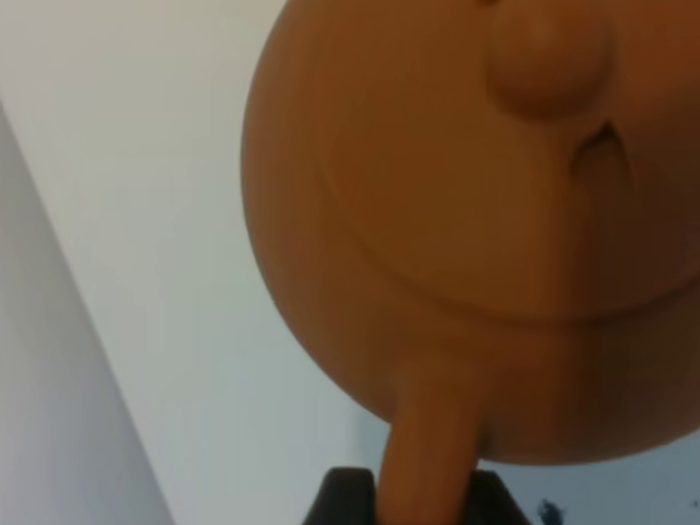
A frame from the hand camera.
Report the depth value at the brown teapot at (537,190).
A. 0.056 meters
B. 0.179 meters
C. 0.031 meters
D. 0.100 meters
D. 0.100 meters
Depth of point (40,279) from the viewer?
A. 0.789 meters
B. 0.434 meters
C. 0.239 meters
B. 0.434 meters
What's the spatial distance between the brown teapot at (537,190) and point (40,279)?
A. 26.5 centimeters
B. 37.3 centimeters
B. 37.3 centimeters
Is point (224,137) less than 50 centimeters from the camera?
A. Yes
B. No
A. Yes
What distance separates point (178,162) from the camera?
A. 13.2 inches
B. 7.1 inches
A. 13.2 inches
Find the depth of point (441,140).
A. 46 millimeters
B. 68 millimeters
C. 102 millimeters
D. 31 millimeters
C. 102 millimeters
